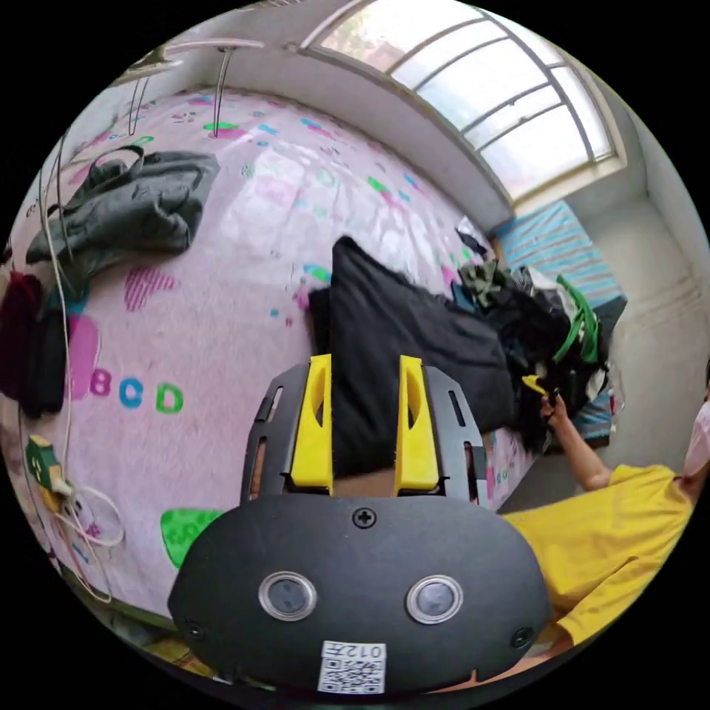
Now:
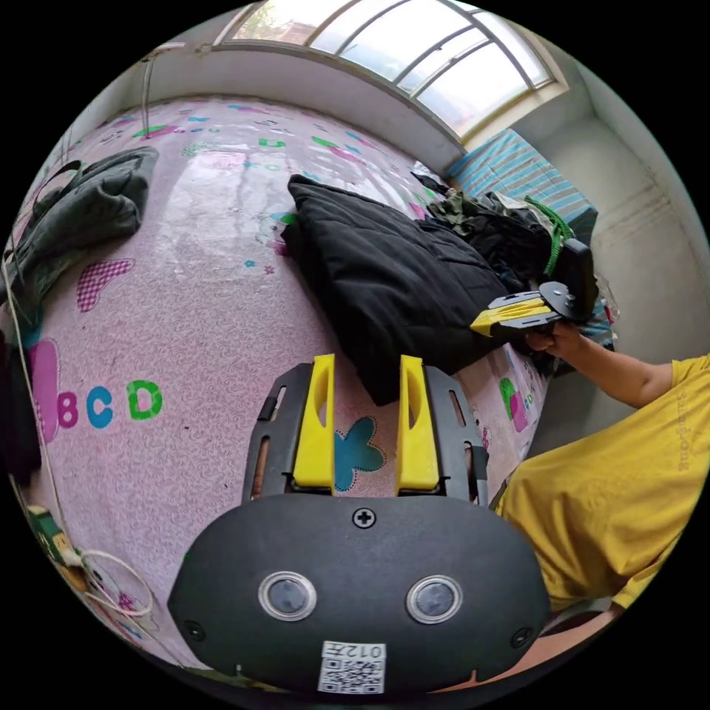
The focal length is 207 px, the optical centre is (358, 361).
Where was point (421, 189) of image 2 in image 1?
[460, 248]
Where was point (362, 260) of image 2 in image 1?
[358, 342]
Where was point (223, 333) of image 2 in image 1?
[240, 370]
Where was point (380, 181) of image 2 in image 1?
[419, 237]
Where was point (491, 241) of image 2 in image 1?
[510, 317]
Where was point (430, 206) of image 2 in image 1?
[461, 270]
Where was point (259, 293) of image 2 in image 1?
[275, 343]
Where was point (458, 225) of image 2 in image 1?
[483, 294]
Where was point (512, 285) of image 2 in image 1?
[517, 364]
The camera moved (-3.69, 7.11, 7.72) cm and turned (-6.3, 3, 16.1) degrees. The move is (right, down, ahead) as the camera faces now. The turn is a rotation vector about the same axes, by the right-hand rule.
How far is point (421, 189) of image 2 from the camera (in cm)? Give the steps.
Same point in image 1: (460, 248)
Lens distortion: too large to triangulate
Depth by eye ≈ 101.3 cm
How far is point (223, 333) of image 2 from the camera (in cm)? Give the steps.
Same point in image 1: (240, 370)
Lens distortion: too large to triangulate
Depth by eye ≈ 23.3 cm
